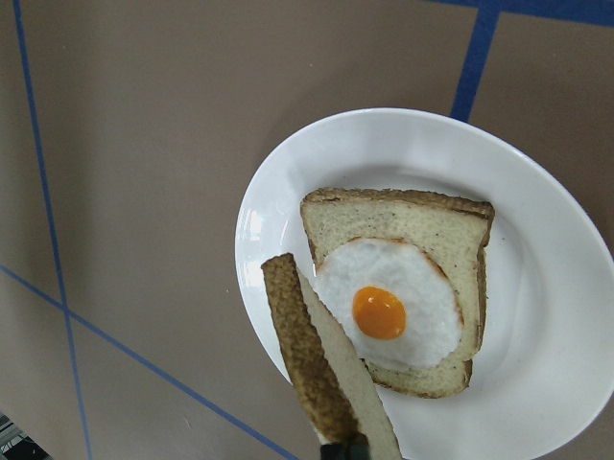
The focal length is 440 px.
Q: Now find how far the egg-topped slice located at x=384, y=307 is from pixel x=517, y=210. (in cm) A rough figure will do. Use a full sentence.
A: Measured in 3D, the distance from pixel x=517, y=210 to the egg-topped slice located at x=384, y=307 is 9 centimetres.
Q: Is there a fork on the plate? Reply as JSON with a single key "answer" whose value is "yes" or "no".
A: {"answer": "no"}
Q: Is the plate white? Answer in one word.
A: Yes
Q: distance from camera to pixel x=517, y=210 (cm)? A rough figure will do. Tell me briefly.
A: In camera coordinates, pixel x=517, y=210 has a depth of 21 centimetres.
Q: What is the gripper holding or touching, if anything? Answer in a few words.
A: a slice of bread
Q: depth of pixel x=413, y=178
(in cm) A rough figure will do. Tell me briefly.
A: Pixel x=413, y=178 is at a depth of 24 centimetres.
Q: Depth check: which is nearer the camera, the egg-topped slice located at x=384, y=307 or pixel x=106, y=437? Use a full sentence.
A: Depth-wise, of the egg-topped slice located at x=384, y=307 and pixel x=106, y=437, the nearer is the egg-topped slice located at x=384, y=307.
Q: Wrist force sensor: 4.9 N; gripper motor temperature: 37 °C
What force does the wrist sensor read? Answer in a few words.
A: 4.9 N
